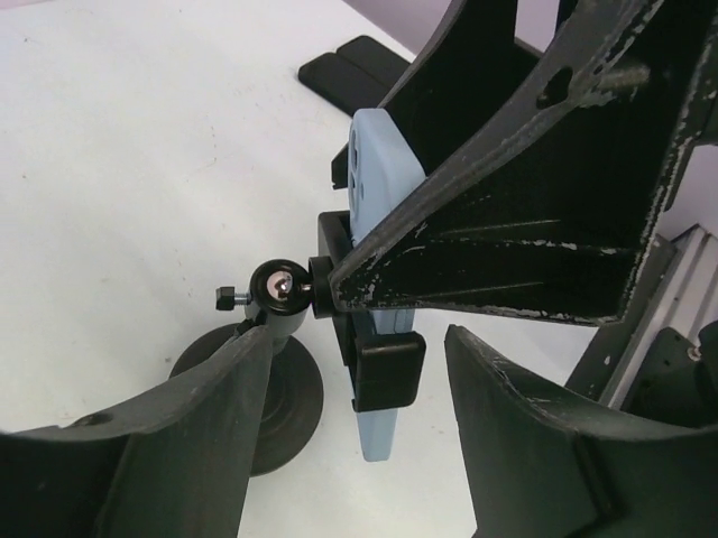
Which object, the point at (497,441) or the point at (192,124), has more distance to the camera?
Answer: The point at (192,124)
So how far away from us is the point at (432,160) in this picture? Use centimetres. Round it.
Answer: 19cm
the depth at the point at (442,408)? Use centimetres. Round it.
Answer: 36cm
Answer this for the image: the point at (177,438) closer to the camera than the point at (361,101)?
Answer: Yep
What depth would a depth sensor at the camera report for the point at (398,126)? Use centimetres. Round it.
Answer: 18cm
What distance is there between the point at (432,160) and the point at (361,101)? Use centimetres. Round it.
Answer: 38cm
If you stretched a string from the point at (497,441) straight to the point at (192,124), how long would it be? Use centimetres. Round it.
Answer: 46cm
